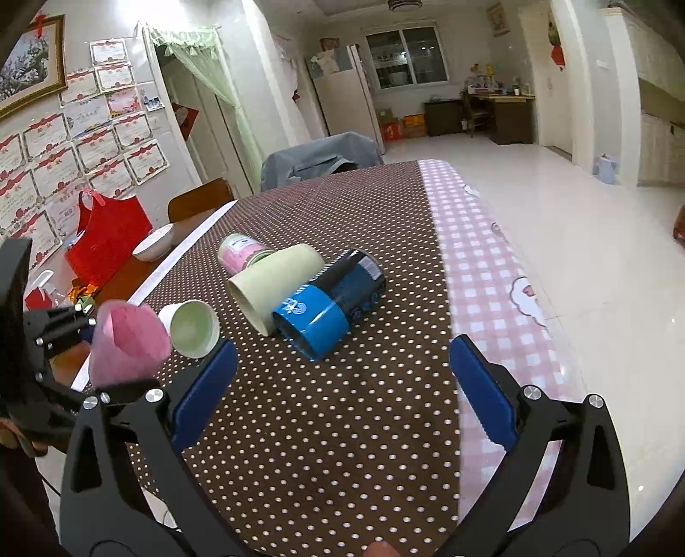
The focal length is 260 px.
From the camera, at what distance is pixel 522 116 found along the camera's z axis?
8.664ft

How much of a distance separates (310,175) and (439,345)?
35.52 inches

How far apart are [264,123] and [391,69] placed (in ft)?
10.839

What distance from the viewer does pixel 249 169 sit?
7.773 ft

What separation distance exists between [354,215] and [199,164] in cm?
238.9

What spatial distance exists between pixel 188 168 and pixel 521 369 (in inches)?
74.76

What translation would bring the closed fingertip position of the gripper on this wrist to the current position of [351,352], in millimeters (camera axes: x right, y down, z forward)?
(8, 50, 123)

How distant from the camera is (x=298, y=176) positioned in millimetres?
1005

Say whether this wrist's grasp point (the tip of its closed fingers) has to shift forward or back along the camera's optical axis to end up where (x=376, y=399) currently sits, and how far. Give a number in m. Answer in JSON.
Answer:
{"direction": "forward", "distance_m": 0.073}

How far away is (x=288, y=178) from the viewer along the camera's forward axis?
100.7 centimetres

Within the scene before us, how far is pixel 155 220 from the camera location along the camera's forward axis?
1.200m

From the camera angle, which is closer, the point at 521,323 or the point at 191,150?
the point at 521,323

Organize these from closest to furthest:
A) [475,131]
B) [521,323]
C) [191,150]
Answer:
[521,323]
[191,150]
[475,131]

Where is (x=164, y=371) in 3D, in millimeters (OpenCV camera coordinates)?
(-244, 145, 281)

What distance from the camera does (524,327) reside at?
20.8 centimetres

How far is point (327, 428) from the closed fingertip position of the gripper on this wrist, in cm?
11.7

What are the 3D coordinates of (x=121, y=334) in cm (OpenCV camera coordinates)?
(-15.4, 4.8, 13.2)

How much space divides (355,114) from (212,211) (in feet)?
10.802

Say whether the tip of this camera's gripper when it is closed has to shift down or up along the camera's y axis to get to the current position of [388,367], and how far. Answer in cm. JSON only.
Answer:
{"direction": "down", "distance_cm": 5.5}

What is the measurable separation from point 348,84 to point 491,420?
403.0 cm

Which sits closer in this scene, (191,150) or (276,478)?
(276,478)

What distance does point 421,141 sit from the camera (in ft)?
12.842

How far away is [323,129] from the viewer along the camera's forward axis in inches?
134.87

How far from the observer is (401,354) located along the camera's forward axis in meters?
0.232

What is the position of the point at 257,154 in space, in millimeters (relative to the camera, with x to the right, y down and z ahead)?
(-806, -1060, 2286)

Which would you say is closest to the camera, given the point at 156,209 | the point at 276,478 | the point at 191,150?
the point at 276,478

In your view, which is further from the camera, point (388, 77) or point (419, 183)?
point (388, 77)
